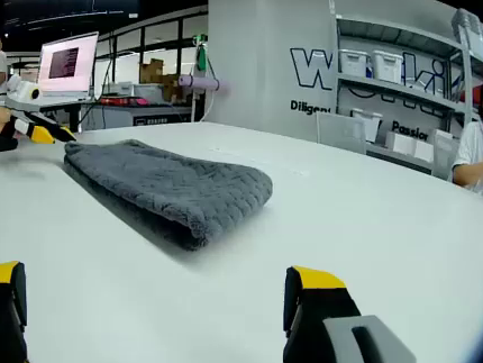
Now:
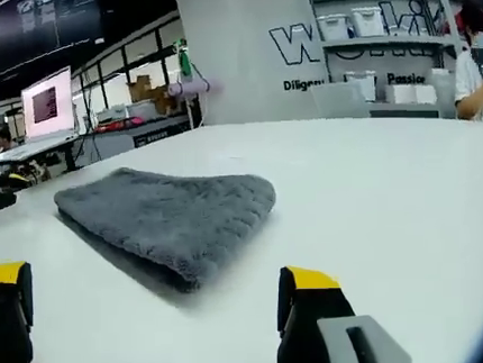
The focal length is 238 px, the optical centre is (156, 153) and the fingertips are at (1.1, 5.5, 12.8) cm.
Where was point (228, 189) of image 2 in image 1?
[235, 174]
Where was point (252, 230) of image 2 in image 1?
[251, 212]
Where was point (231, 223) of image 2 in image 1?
[238, 200]
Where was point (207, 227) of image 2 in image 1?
[216, 198]
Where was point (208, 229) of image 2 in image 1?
[218, 200]
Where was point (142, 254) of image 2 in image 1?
[155, 210]
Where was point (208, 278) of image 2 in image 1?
[213, 238]
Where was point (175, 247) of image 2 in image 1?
[190, 207]
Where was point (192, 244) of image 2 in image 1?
[204, 208]
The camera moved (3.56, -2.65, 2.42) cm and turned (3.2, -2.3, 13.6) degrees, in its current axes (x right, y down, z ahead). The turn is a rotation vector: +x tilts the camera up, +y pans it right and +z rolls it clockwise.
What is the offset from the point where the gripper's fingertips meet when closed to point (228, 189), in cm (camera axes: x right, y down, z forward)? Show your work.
In image 1: (235, 174)
Lens distortion: small
Corrected for the turn = (235, 174) rotated by (-3.2, 2.3, -13.6) degrees = (250, 167)
Disparity in x = 250 - 228 = 22 px
Pixels from centre = 250 - 156 = 94 px
Depth = (focal length · move right - pixels from centre · move ahead) / disparity = (238 · 3.56 - 94 · 2.42) / 22 = (847.28 - 227.48) / 22 = 619.8 / 22 = 28.2 cm
Right of the camera ≈ 8.9 cm
Down from the camera ≈ 4.4 cm
Offset = (right, down, depth) - fingertips = (8.9, 4.4, 28.2) - (1.1, 5.5, 12.8) = (7.8, -1.1, 15.4) cm
Is that point where the fingertips would close? no
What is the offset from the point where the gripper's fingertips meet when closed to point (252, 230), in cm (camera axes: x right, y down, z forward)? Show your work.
In image 1: (251, 212)
Lens distortion: too large to triangulate
Depth ≈ 21.8 cm
Right of the camera ≈ 9.7 cm
Down from the camera ≈ 7.8 cm
Offset = (right, down, depth) - fingertips = (9.7, 7.8, 21.8) - (1.1, 5.5, 12.8) = (8.6, 2.3, 9.0) cm
Is that point where the fingertips would close? no
